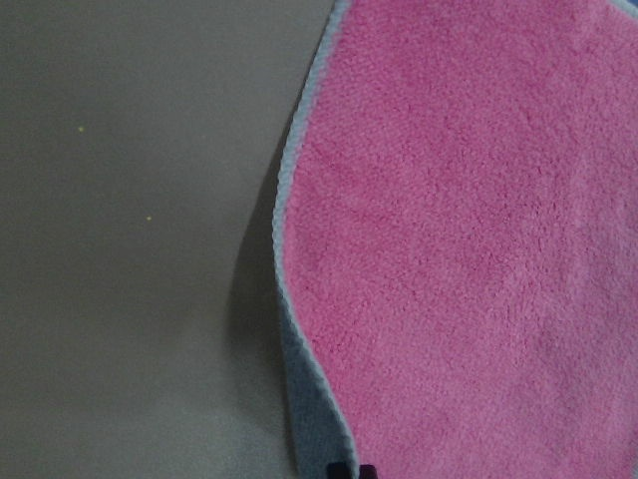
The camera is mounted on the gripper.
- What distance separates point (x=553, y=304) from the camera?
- approximately 23.5 centimeters
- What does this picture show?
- A pink, fuzzy cloth with a pale bluish-grey edge lies on a plain dark grey surface, with small dark tips just visible at the bottom edge of the view.
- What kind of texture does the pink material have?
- It has a soft, fuzzy texture like towelling or fleece.
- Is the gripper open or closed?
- It looks closed or nearly closed, as the small dark tips at the bottom edge are very near each other.
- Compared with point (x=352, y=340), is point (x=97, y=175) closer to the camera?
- yep
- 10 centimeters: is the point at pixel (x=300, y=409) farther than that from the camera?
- yep
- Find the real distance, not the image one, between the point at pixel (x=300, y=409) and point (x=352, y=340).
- approximately 3.3 centimeters
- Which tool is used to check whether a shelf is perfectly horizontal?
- A spirit level is used to check that.
